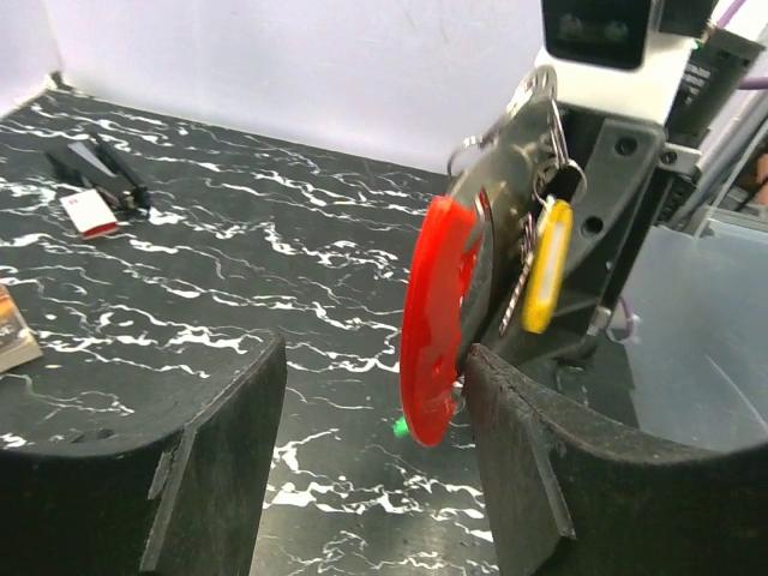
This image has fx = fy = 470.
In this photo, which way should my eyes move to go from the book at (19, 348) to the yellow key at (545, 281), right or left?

right

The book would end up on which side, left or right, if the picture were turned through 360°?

left

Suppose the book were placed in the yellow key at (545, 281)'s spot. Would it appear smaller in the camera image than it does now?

no

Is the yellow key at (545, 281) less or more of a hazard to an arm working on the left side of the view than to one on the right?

less

